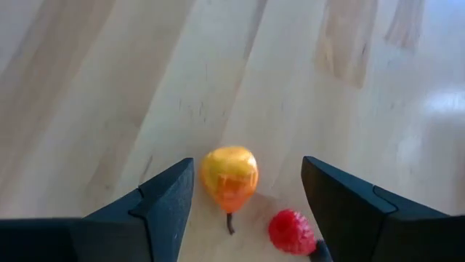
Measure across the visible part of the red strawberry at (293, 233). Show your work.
True span ≈ 2.3 cm
Edge pixels: (278, 249), (307, 220)
Apparent span = √((307 − 278)² + (249 − 220)²) = 41 px
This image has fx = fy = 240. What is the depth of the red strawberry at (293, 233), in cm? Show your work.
Depth = focal length × true span / apparent span = 240 × 2.3 / 41 = 13.5 cm
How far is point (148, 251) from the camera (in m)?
0.060
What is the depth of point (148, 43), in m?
0.148
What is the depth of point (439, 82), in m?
0.196
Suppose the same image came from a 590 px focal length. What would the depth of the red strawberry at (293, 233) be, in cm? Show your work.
Depth = focal length × true span / apparent span = 590 × 2.3 / 41 = 33.1 cm
